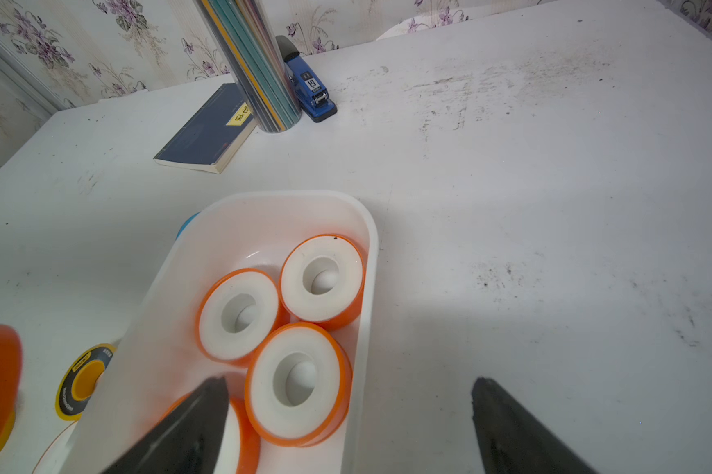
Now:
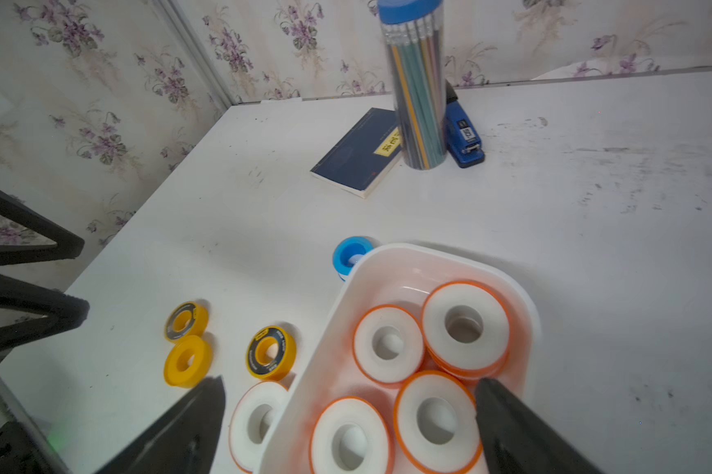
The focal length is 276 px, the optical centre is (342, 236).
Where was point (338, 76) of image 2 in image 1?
[185, 59]
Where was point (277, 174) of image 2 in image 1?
[115, 172]
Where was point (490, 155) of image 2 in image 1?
[341, 106]
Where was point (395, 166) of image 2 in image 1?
[251, 134]
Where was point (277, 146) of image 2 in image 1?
[117, 142]
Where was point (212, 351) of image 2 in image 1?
[16, 411]
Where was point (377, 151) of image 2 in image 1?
[230, 122]
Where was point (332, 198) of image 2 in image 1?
[182, 182]
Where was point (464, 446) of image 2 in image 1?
[325, 396]
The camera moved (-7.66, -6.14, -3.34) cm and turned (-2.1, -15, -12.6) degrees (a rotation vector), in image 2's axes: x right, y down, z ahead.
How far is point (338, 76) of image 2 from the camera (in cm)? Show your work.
Match in image 1: (185, 59)
Lens distortion: small, but non-square pixels can throw off triangulation
Depth ≈ 63.9 cm
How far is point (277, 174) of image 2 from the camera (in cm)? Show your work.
Match in image 1: (115, 172)
Lens distortion: small
With the camera's turn undone = (115, 172) rotated by (2.1, 15, 12.6) degrees = (231, 137)
Disparity in x = 231 - 277 = -46 px
Pixels from centre = 231 - 342 = -111 px
Depth = (focal length · move right - pixels from centre · move ahead) / disparity = (276 · (-7.66) - (-111) · (-3.34)) / (-46) = (-2114.16 - 370.74) / (-46) = -2484.9 / (-46) = 54.0 cm
